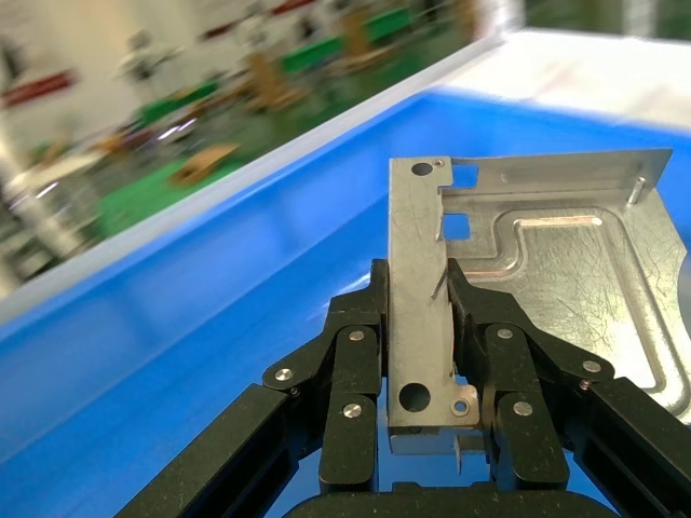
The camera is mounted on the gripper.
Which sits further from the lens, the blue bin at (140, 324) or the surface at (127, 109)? The more distant is the surface at (127, 109).
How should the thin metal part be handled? Grip it firmly but gently to avoid bending it, and watch for sharp edges.
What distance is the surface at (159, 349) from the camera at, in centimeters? About 34.4 centimeters.
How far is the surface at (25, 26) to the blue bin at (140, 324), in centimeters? Around 381.8 centimeters.
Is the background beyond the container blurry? Yes, it is blurry.
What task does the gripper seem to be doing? Picking up or placing a sheet-metal part.
